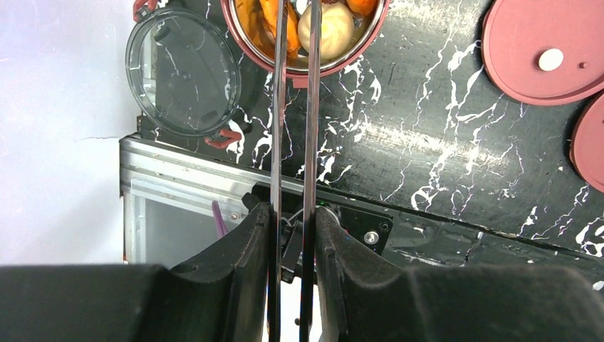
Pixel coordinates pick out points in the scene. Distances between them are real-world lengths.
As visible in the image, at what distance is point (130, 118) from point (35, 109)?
0.148m

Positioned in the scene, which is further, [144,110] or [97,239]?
[97,239]

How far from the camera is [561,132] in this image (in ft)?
1.120

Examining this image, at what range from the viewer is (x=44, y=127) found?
1.050 feet

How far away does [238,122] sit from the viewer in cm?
40.6

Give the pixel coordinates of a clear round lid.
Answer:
(184,70)

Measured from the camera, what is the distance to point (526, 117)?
0.342 metres

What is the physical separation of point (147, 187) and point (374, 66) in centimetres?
37.1

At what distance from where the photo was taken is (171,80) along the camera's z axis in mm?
397

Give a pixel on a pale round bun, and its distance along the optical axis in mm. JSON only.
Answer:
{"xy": [329, 32], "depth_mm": 309}

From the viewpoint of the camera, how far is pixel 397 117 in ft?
1.207

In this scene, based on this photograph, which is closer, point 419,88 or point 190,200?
point 419,88

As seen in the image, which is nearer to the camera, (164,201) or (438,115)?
(438,115)

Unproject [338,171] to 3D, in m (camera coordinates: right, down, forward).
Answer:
(0.056, -0.003, 0.407)

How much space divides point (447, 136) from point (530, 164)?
4.03 inches

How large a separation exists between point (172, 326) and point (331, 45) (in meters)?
0.321

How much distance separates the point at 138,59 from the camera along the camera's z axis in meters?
0.363

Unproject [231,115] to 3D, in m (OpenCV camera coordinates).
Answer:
(-0.080, -0.072, 0.378)

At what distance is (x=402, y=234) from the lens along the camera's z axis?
427 mm
